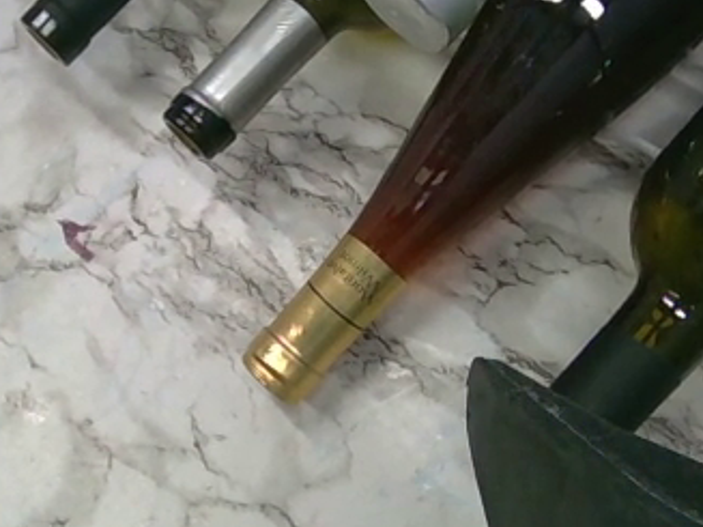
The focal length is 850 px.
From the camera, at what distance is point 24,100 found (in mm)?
416

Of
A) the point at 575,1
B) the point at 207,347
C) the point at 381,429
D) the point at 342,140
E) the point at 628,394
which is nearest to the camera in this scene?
the point at 628,394

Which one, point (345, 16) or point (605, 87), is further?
point (345, 16)

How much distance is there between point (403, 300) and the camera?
0.342 metres

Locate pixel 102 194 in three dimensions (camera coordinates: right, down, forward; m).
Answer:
(-0.117, -0.032, 0.387)

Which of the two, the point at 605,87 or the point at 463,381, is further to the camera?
the point at 463,381

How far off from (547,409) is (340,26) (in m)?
0.256

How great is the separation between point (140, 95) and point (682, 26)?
237 mm

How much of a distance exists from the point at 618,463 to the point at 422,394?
0.759 feet

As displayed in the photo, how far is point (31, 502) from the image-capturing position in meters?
0.339

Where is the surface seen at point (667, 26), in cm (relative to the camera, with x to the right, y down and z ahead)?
(10.7, -8.1, 30.3)

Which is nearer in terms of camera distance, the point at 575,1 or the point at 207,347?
the point at 575,1

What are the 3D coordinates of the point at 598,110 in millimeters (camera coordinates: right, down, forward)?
(86, -54, 309)

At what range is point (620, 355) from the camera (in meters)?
0.266

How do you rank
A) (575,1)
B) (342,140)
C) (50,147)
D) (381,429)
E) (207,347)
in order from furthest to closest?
(50,147) > (342,140) > (207,347) > (381,429) > (575,1)

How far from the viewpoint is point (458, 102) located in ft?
1.023

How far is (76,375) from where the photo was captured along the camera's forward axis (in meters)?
0.356

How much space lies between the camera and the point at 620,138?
34.6 cm

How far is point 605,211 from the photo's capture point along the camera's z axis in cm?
34.0

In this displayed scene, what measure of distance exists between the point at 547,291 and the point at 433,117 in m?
0.080

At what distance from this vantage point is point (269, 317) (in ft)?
1.147

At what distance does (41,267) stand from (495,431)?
29.6 cm

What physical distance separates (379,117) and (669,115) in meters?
0.115
